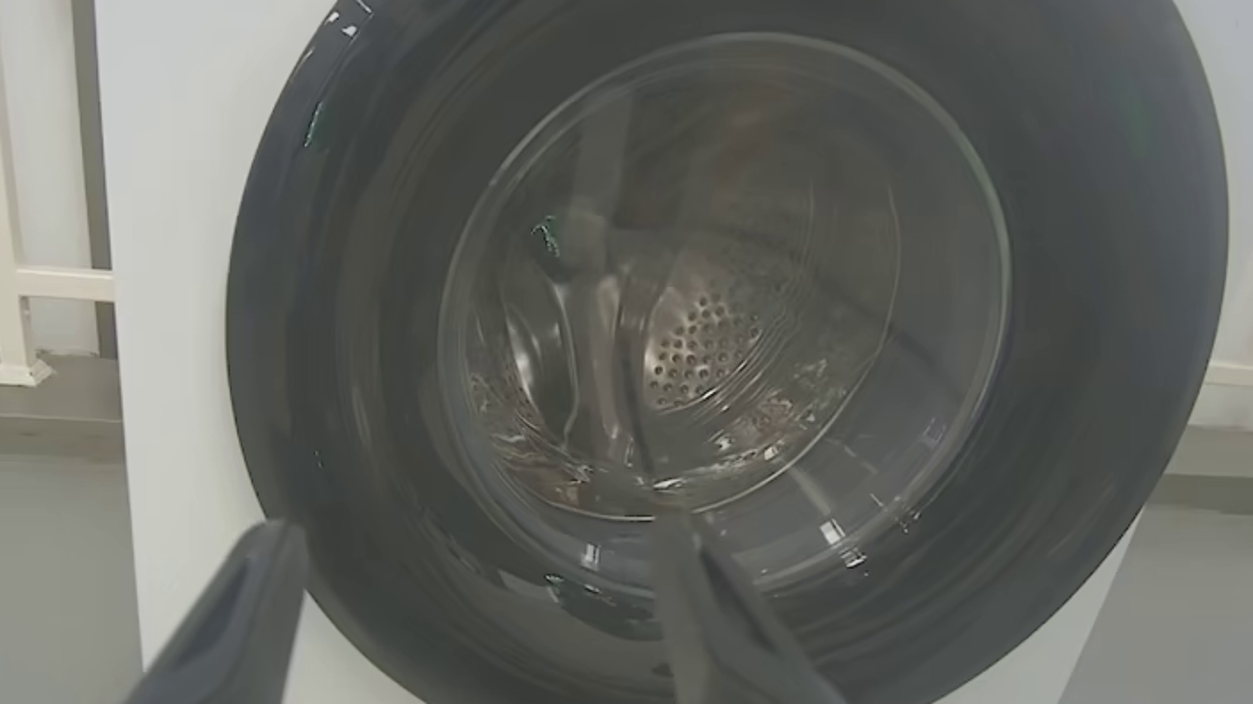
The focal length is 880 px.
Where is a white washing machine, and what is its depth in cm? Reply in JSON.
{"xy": [712, 77], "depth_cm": 39.0}
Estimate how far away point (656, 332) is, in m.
0.472
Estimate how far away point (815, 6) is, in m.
0.364
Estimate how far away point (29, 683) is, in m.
0.794
